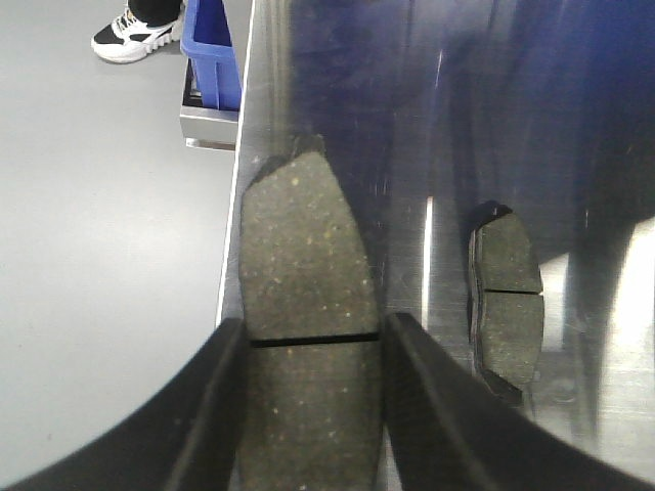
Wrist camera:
Operator: How far off is pixel (394, 259) from whoever took this picture? In m, please. Just the number.
Robot: 0.310
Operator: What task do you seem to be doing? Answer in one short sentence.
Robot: I seem to be picking up a brownish-grey object from a dark, shiny surface.
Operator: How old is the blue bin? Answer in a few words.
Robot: Can't tell from the photo.
Operator: In this picture, how far from the camera is the blue bin @ (211, 47)? In m, please. Just the number.
Robot: 0.698
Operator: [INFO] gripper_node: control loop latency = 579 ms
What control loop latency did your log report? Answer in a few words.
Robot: 579 ms
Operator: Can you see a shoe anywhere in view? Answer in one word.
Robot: Yes
